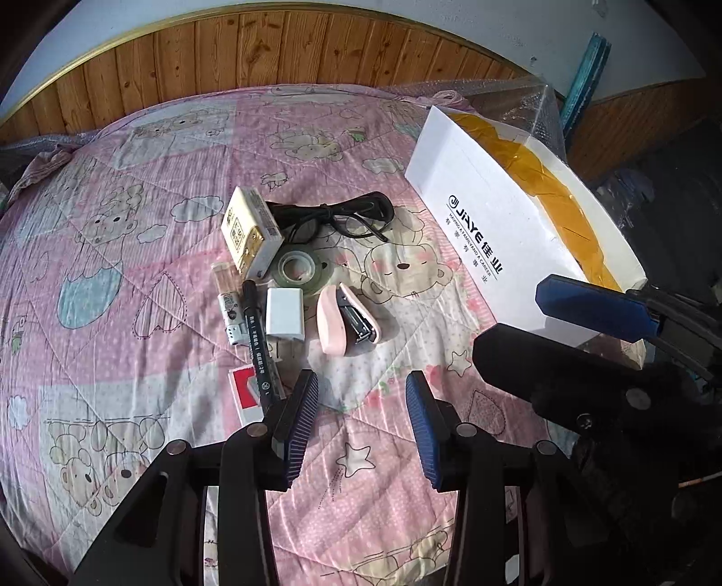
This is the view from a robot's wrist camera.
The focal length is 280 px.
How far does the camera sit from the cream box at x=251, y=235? 8.2 in from the camera.
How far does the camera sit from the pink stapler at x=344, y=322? 8.9 in from the camera.
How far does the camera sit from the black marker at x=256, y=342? 7.7 in from the camera.
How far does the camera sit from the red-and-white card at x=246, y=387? 7.5 in from the camera.
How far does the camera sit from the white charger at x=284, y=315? 8.3 in from the camera.
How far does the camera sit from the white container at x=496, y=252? 9.8 in from the camera.
